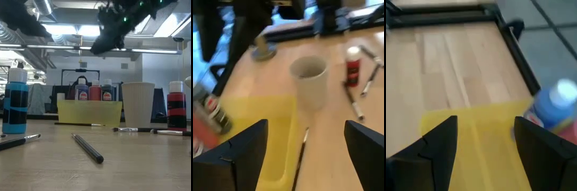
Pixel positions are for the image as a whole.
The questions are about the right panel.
Would a move to the left bring the gripper in line with the blue bottle located at (554, 106)? Return a boolean. Answer: False
Does the tray located at (483, 138) lie closer than 7 inches to the tips of the claw? Return a boolean. Answer: False
At what distance from the camera does the blue bottle located at (554, 106) appear (inches)? Round it. Answer: Around 9 inches
